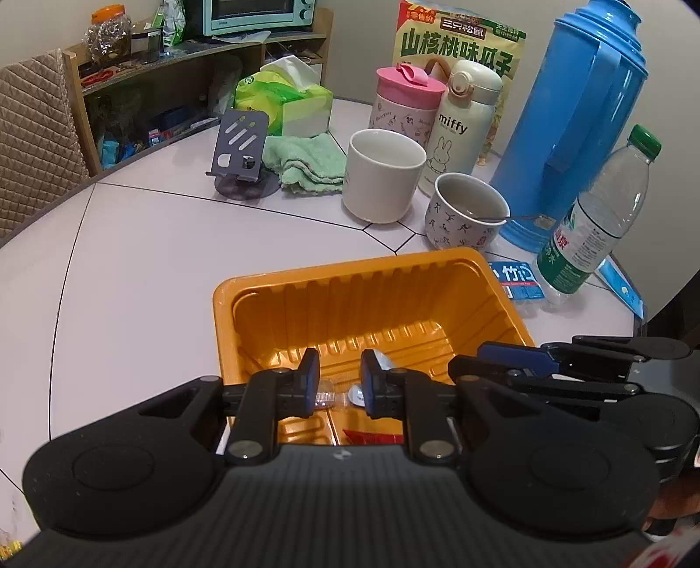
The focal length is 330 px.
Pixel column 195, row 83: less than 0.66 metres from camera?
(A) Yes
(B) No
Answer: B
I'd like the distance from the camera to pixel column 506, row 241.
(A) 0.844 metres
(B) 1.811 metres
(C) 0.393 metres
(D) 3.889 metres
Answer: C
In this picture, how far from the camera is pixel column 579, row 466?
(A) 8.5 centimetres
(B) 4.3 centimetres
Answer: B
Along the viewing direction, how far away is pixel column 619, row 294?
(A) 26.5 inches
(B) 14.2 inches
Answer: B
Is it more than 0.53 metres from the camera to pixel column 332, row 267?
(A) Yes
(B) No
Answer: B
